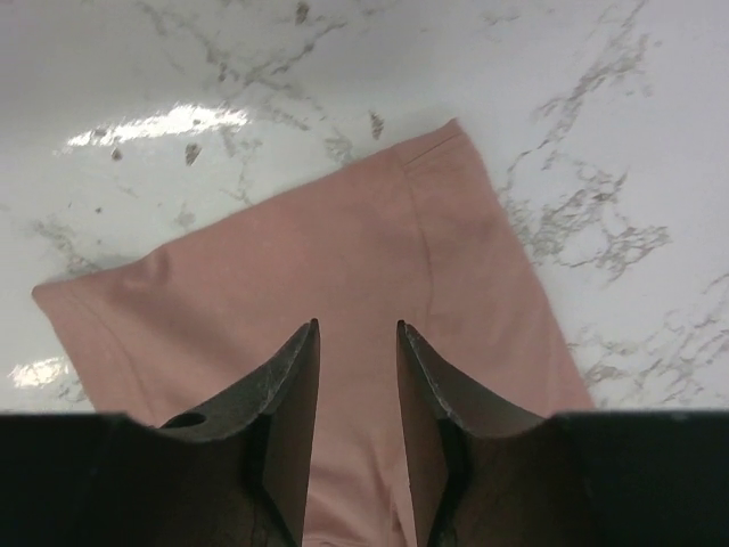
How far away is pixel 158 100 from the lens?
206 millimetres

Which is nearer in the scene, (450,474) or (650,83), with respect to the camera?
(450,474)

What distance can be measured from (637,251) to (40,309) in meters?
0.328

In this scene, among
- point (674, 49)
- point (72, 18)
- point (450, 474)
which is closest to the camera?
point (450, 474)

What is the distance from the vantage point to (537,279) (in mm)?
259

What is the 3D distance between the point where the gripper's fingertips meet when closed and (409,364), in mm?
36

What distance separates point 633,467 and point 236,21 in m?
0.232

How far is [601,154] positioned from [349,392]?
198 mm

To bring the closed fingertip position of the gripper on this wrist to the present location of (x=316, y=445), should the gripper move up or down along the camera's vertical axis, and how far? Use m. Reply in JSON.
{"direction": "down", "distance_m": 0.075}

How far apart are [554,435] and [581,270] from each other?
25.4 centimetres

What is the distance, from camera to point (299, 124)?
0.219m

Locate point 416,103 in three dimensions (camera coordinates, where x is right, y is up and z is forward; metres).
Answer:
(0.028, 0.088, 0.228)

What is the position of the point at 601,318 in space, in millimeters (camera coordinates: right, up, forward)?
(147, -27, 272)

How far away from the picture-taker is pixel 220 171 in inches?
8.50

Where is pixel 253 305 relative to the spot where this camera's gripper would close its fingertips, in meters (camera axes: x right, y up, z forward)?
(-0.054, 0.005, 0.080)

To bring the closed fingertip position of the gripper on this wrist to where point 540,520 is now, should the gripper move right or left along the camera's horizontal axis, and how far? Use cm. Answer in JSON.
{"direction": "right", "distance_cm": 1.8}

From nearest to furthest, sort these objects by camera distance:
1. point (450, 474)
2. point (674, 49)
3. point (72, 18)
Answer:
1. point (450, 474)
2. point (72, 18)
3. point (674, 49)

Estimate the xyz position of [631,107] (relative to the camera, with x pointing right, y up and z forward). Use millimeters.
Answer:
(154, 95, 251)

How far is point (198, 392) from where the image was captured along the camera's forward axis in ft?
0.746

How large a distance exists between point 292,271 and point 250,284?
0.022m

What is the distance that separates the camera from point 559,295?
264mm

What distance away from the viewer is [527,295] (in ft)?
0.850

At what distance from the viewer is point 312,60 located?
0.706 ft

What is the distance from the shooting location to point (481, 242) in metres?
0.248

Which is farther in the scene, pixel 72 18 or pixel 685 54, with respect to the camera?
pixel 685 54

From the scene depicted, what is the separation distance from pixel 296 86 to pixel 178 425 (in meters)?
0.185

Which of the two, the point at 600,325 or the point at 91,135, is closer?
the point at 91,135
